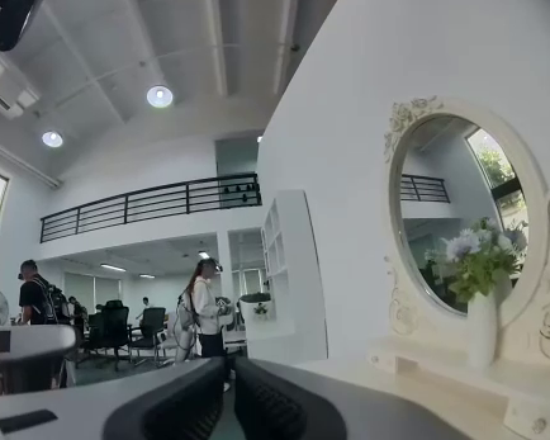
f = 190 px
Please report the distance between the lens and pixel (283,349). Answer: From the lens, pixel (283,349) is about 1203 millimeters away.
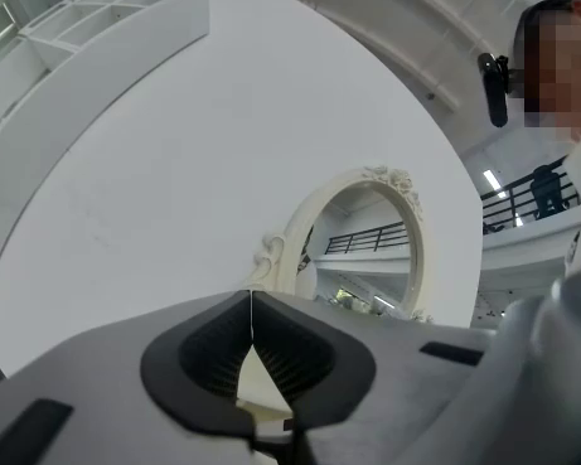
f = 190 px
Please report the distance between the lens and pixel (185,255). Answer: From the lens, pixel (185,255) is about 451 millimeters away.
